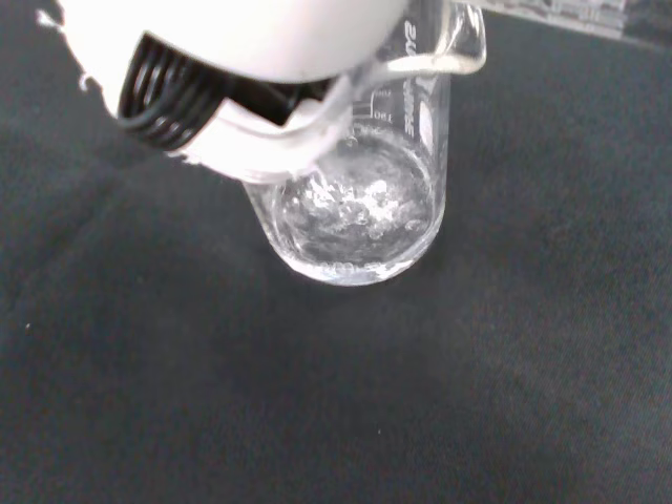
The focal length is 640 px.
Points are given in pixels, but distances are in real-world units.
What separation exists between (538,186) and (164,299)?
13.6cm

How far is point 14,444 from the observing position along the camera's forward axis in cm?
20.3

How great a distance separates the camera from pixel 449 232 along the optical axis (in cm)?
22.2

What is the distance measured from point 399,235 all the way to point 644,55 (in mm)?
127

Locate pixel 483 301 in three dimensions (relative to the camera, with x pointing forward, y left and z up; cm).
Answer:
(20.8, -4.7, -1.6)

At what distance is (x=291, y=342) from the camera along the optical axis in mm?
209

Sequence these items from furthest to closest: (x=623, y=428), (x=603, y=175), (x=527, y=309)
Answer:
(x=603, y=175) → (x=527, y=309) → (x=623, y=428)

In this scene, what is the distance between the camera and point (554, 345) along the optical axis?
0.651ft

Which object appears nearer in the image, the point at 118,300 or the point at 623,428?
the point at 623,428

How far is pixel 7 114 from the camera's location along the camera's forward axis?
27.5cm

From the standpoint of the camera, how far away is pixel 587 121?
0.781ft

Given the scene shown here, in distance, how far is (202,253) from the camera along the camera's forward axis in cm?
23.0

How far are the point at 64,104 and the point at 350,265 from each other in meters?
0.151

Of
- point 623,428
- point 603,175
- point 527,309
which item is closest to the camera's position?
point 623,428

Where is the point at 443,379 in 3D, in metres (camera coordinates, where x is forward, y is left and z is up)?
(0.197, -0.032, -0.039)

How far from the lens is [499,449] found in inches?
7.30

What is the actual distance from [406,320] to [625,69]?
0.436 feet

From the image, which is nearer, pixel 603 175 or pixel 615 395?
pixel 615 395

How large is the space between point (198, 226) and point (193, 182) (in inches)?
0.81

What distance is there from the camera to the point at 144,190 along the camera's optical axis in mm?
247

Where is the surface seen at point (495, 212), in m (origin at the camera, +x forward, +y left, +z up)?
(0.224, -0.054, 0.014)

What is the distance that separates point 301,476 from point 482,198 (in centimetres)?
11.2

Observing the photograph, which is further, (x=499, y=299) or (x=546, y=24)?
(x=546, y=24)
